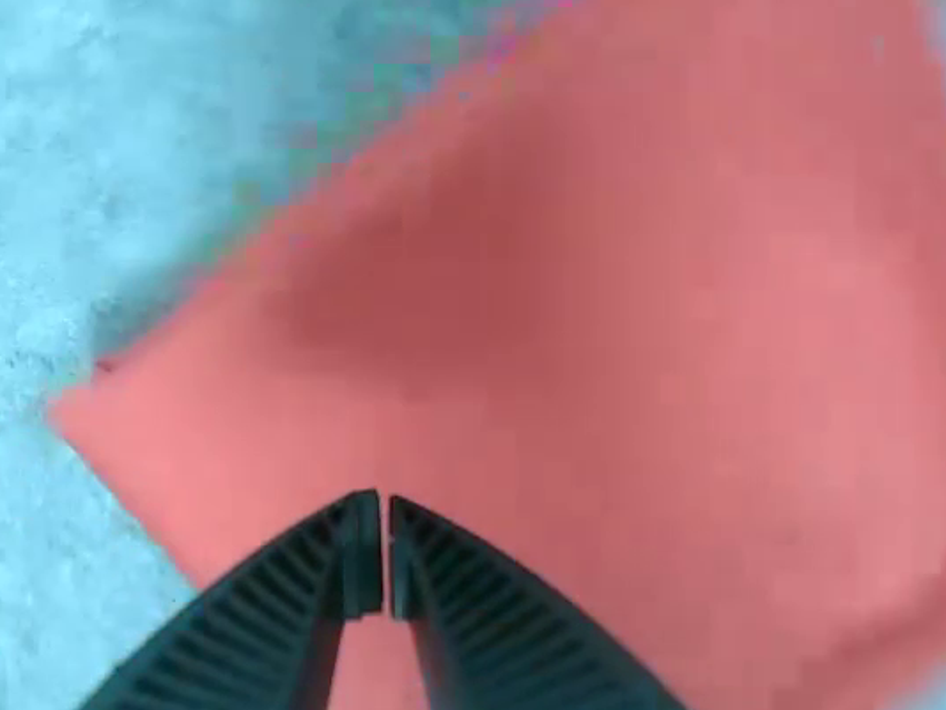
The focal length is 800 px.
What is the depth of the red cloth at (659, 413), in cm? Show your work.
Real size ≈ 16.9 cm
Endpoints: (416, 106), (891, 704)
Size in the image = √((891 - 416)² + (704 - 106)²) = 764 px
Depth = focal length · real size / size in the image = 800 · 16.9 / 764 = 17.7 cm
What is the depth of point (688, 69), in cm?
16.1
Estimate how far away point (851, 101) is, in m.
0.160
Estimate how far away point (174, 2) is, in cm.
16.3
